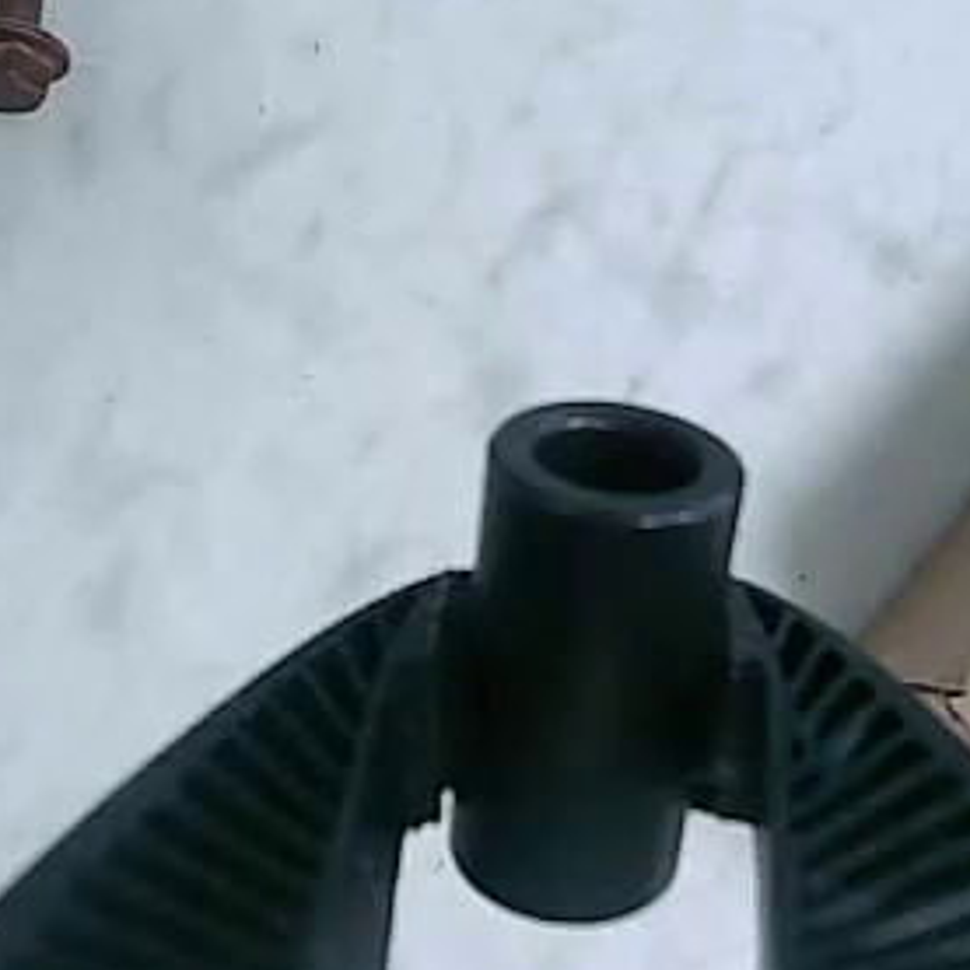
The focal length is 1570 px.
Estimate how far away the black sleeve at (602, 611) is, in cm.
13.0
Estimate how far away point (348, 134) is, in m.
0.288
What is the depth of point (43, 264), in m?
0.269
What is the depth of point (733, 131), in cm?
30.9
